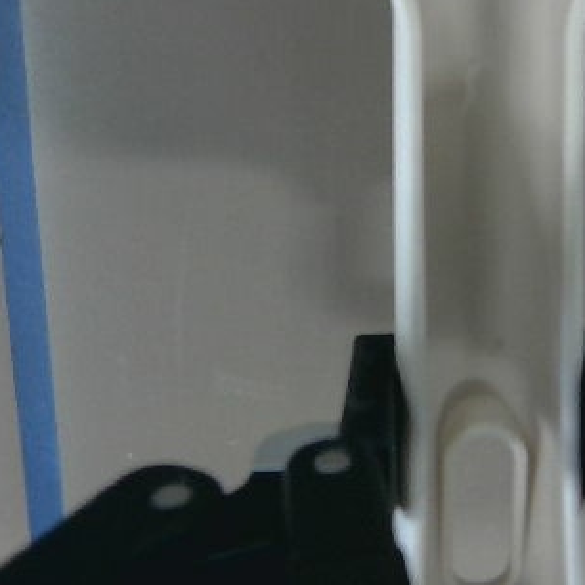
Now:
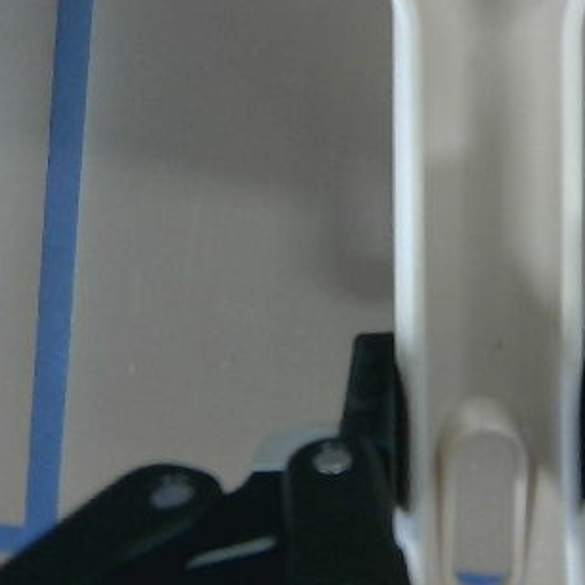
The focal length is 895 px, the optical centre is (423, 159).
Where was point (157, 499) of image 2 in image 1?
on the gripper
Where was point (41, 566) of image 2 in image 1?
on the gripper
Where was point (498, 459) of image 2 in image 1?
moved
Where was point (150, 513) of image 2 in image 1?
on the gripper
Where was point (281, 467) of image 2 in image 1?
on the gripper
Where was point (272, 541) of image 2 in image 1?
on the gripper
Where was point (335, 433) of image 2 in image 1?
on the gripper
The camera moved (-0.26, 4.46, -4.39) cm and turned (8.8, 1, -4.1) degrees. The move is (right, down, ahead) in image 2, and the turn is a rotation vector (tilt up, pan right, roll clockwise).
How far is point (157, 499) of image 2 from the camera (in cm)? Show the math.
Match in image 1: it moves with the camera, so can't triangulate
Estimated depth ≈ 10.1 cm
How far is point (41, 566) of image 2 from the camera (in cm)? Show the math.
Match in image 1: it moves with the camera, so can't triangulate
Estimated depth ≈ 9.0 cm
